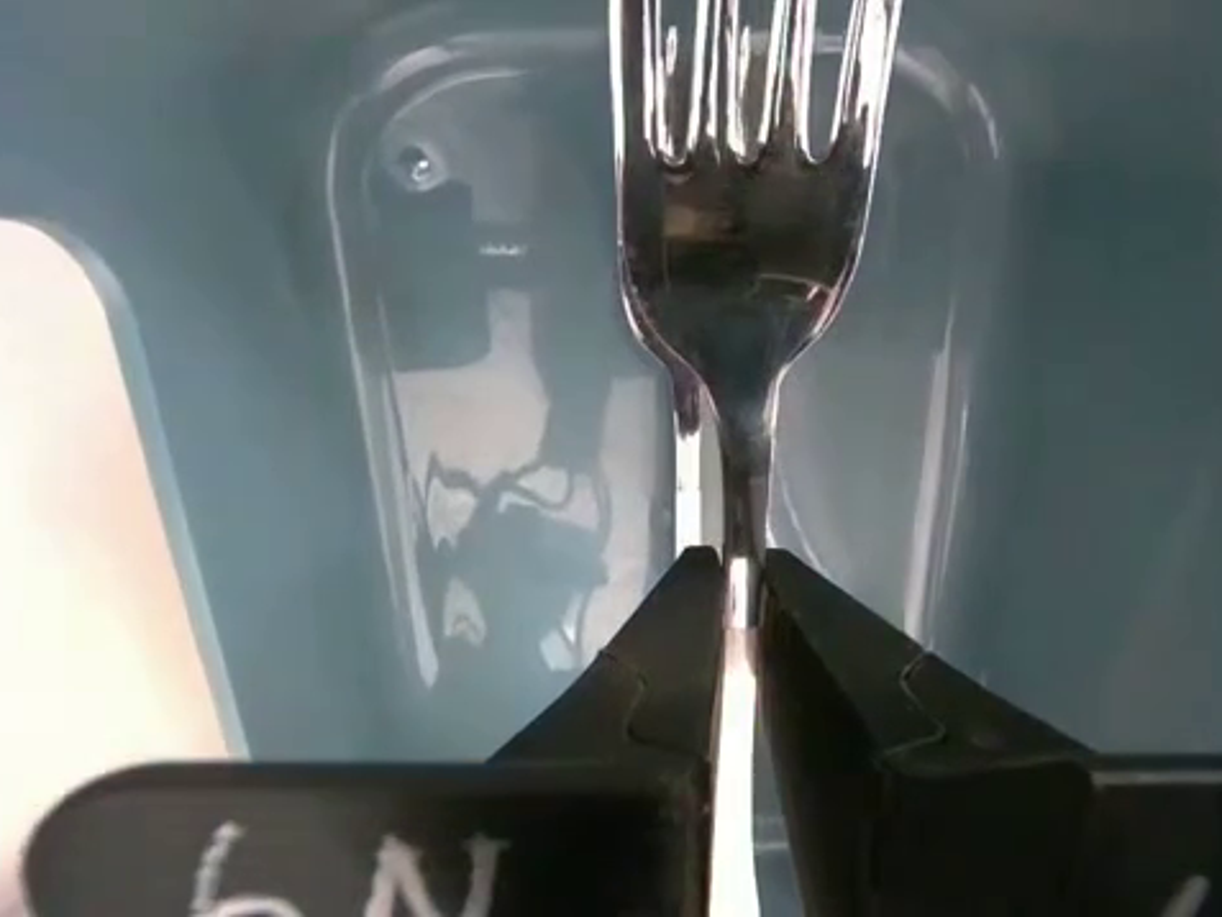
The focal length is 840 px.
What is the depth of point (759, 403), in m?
0.104
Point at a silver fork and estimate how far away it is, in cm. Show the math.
Location: (744, 201)
Opposite edges: (755, 83), (755, 621)
Apparent size = 621 - 83 = 538 px
Physical size ~ 6.2 cm
Distance = focal length * physical size / apparent size = 840 * 6.2 / 538 = 9.7 cm
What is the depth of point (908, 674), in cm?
7.1
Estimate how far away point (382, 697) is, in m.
0.183
